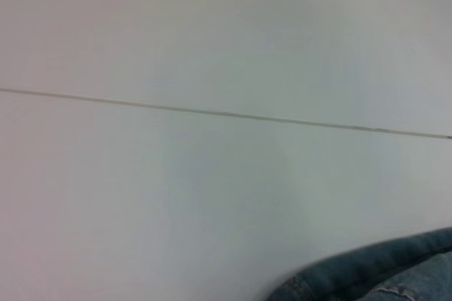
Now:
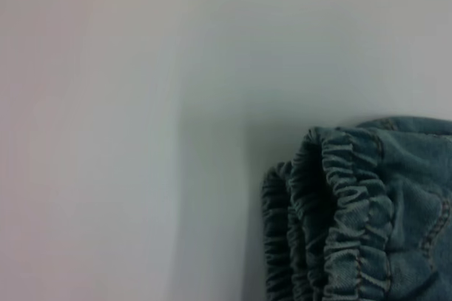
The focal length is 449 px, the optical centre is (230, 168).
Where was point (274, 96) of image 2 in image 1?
[188, 297]
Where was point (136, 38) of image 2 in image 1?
[45, 298]
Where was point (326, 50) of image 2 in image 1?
[228, 232]
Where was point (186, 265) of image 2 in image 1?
out of view
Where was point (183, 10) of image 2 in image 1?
[86, 252]
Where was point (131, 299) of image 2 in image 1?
out of view
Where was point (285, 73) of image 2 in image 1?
[194, 270]
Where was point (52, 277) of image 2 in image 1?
out of view
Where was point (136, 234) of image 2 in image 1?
out of view
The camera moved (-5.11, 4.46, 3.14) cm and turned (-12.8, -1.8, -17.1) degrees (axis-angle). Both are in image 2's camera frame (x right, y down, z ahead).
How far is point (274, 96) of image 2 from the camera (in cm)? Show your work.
Same point in image 1: (188, 297)
Lens distortion: small
Without the rotation = (188, 297) rotated by (12.8, 1.8, 17.1) degrees = (183, 179)
Parallax in x = 183 − 274 = -91 px
Pixels from centre = 183 − 230 = -47 px
Depth = (focal length × move right − pixels from centre × move ahead) / parallax = (449 × (-5.11) − (-47) × 3.14) / (-91) = (-2294.39 − (-147.58)) / (-91) = -2146.81 / (-91) = 23.6 cm
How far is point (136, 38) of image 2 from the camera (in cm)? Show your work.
Same point in image 1: (45, 298)
Lens distortion: small
Without the rotation = (45, 298) rotated by (12.8, 1.8, 17.1) degrees = (51, 140)
Parallax in y = 140 − 38 = 102 px
Pixels from centre = 140 − 168 = -28 px
Depth = (focal length × move down − pixels from centre × move ahead) / parallax = (449 × 4.46 − (-28) × 3.14) / 102 = (2002.54 − (-87.92)) / 102 = 2090.46 / 102 = 20.5 cm
